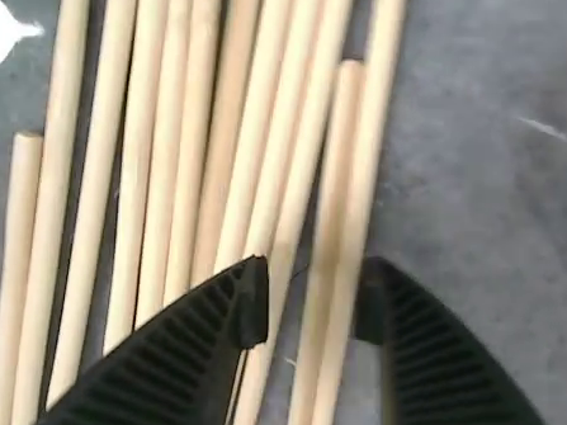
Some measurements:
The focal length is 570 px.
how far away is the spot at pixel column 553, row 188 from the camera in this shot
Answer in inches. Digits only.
5.2
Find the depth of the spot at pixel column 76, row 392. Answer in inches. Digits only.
3.6
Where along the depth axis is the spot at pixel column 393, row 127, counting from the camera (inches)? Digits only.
5.0
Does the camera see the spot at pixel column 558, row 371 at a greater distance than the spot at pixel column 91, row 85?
Yes
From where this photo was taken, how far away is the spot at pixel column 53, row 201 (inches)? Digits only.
5.0
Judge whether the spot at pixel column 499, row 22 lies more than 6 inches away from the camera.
No
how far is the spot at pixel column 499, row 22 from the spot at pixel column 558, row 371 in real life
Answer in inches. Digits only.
3.5
